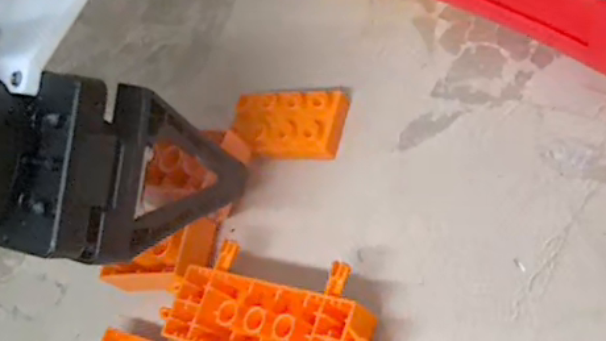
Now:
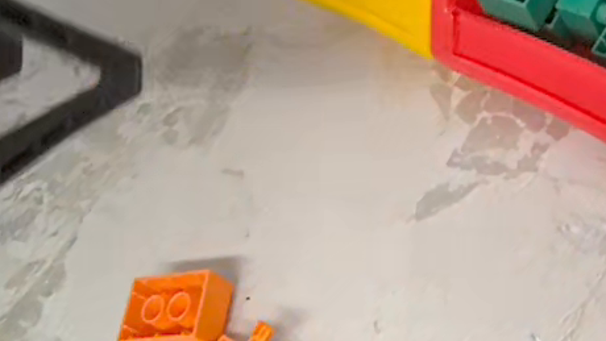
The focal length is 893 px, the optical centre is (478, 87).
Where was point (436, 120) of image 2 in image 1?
[420, 51]
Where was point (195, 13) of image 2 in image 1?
out of view
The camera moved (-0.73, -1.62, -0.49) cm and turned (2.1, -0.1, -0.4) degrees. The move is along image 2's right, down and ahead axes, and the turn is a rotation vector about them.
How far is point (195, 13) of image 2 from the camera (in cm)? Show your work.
Same point in image 1: out of view, so can't triangulate
Estimated depth ≈ 57.6 cm
